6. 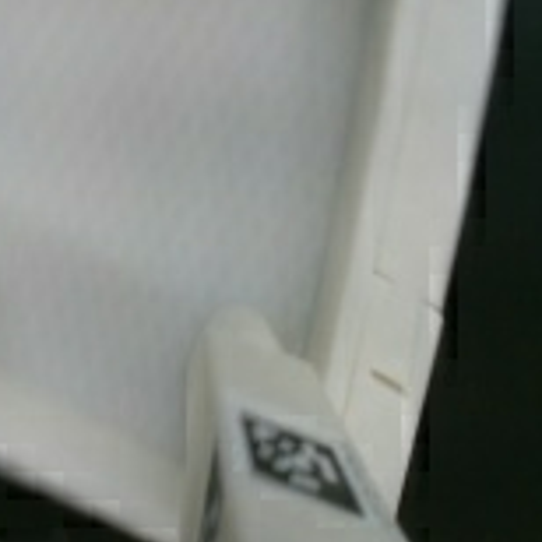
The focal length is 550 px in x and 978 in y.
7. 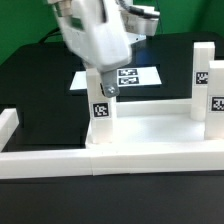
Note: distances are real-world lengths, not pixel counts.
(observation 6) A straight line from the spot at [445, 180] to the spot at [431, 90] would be 0.6 inches long.
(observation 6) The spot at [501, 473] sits 7.9 inches from the camera.
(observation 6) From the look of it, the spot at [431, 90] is 6.2 inches from the camera.
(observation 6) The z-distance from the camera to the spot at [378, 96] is 6.5 inches.
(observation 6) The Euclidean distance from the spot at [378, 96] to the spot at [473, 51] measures 1.0 inches.
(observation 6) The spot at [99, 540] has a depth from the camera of 7.1 inches.
